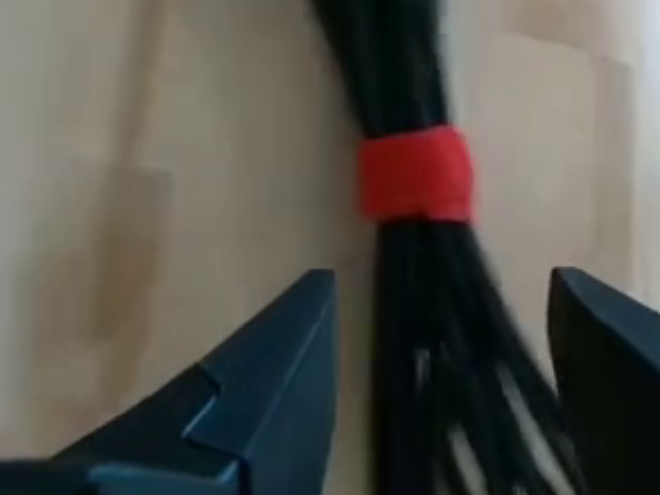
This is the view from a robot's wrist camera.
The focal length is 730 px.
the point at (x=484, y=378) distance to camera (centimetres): 13.3
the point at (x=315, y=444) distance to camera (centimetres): 9.0
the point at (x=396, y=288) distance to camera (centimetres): 13.4
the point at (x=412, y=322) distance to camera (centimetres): 13.3
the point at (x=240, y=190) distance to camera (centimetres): 14.6
